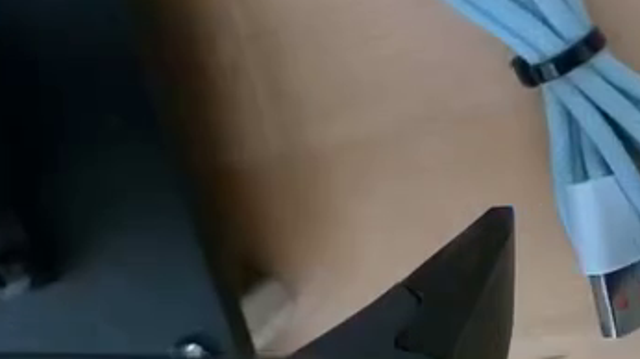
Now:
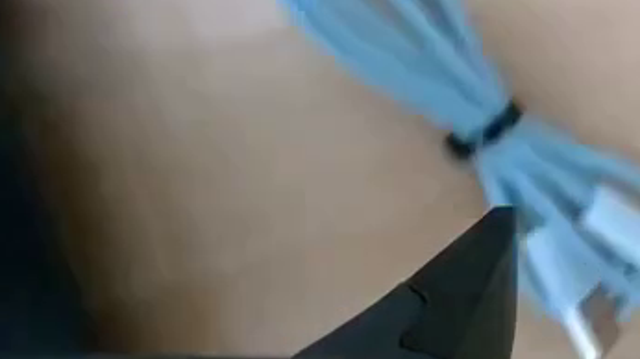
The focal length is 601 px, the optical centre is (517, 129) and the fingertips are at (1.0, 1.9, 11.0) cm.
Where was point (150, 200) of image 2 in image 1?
[258, 66]
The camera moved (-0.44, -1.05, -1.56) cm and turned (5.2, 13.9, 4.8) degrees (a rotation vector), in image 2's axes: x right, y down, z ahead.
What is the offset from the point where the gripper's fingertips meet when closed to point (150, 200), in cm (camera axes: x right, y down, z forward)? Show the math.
Match in image 1: (258, 66)
Lens distortion: small
Without the rotation = (258, 66) rotated by (-5.2, -13.9, -4.8) degrees = (59, 147)
Shift in x = 59 - 150 = -91 px
Pixels from centre = 59 - 517 = -458 px
Depth = (focal length · move right - pixels from centre · move ahead) / shift = (601 · (-0.44) - (-458) · (-1.56)) / (-91) = (-264.44 - 714.48) / (-91) = -978.92 / (-91) = 10.8 cm
Right of the camera = (x - centre x) · depth / focal length = (150 - 517) · 10.8 / 601 = -6.6 cm
Down from the camera = (y - centre y) · depth / focal length = (200 - 129) · 10.8 / 601 = 1.3 cm
Offset = (right, down, depth) - fingertips = (-6.6, 1.3, 10.8) - (1.0, 1.9, 11.0) = (-7.6, -0.6, -0.2) cm
Would closing now pinch that exact spot? no
